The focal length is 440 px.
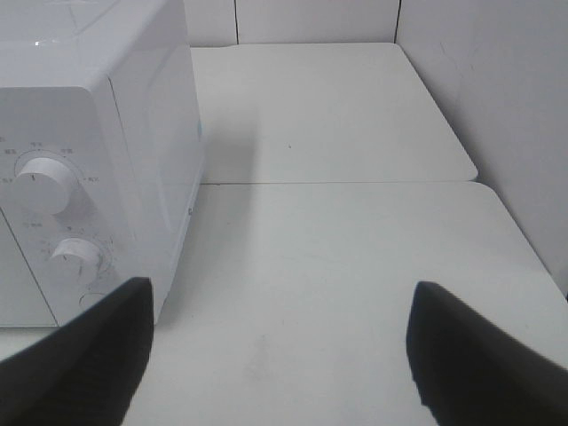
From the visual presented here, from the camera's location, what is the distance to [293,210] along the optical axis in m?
0.554

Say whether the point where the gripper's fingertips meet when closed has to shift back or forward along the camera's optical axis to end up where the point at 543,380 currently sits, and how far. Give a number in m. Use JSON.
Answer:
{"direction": "back", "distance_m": 0.045}

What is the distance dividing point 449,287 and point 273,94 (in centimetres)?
48.2

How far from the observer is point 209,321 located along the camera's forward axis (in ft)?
1.398

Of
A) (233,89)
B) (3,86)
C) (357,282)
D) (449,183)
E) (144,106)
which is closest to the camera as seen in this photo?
(3,86)

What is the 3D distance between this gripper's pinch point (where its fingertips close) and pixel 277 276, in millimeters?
353

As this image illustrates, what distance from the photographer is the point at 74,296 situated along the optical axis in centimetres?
37.6

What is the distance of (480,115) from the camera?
1.998 ft

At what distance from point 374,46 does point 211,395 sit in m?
0.831

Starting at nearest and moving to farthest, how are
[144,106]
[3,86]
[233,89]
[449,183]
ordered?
[3,86] < [144,106] < [449,183] < [233,89]

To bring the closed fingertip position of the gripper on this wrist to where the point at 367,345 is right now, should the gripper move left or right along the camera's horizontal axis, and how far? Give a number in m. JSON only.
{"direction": "right", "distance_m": 0.075}

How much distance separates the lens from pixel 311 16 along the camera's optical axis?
0.903 meters

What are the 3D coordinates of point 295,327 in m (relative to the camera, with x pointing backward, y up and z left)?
(-0.419, -0.124, -0.010)

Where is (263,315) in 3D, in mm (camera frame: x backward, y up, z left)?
(-431, -115, 21)

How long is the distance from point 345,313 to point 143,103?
0.266 metres

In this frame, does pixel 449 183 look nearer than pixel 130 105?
No

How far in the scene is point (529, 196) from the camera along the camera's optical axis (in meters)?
0.502

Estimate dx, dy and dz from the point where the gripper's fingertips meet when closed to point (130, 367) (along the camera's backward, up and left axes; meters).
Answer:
(0.017, -0.008, 0.036)

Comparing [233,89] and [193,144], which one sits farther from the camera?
[233,89]

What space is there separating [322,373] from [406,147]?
0.386 metres

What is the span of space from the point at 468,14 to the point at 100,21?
50.2 centimetres

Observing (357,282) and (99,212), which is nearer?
(99,212)

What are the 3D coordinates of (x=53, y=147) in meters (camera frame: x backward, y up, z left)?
(-0.290, 0.032, 0.149)

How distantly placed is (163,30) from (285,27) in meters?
0.553

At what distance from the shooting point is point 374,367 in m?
0.386

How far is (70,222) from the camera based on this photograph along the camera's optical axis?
328mm

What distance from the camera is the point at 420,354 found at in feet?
0.372
